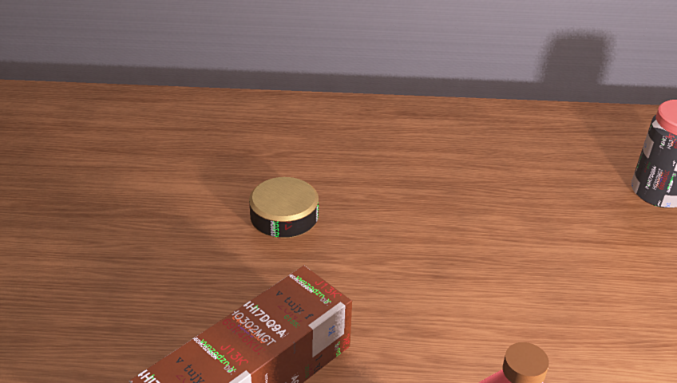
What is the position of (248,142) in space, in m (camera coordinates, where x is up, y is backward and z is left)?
(0.070, -1.077, 0.127)

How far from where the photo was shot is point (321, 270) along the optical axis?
34.61 inches

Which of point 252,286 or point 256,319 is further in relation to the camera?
point 252,286

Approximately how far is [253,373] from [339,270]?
22.7 centimetres

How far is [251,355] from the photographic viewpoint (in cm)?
69.1

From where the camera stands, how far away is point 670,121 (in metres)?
0.92

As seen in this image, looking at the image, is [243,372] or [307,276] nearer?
[243,372]

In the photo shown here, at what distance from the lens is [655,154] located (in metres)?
0.94

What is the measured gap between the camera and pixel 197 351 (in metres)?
0.69

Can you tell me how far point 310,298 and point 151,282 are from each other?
215 millimetres

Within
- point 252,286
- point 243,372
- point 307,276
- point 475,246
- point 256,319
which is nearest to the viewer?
point 243,372

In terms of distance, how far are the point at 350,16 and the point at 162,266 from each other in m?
0.56

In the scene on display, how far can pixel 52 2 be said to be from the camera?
1245 mm

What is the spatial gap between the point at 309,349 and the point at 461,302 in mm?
203

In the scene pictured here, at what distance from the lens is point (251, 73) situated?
131.3cm

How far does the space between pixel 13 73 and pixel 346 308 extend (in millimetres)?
881

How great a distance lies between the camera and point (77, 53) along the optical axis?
1.30 metres

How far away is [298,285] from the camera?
76.2cm

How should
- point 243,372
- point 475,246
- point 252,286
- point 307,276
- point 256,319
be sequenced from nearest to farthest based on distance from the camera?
point 243,372
point 256,319
point 307,276
point 252,286
point 475,246

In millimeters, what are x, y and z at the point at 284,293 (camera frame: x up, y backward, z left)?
(-101, -753, 53)

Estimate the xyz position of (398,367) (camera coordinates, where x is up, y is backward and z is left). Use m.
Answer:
(-0.179, -0.772, -0.061)

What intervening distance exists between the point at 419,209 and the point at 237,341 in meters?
0.35

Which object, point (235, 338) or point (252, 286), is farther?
point (252, 286)
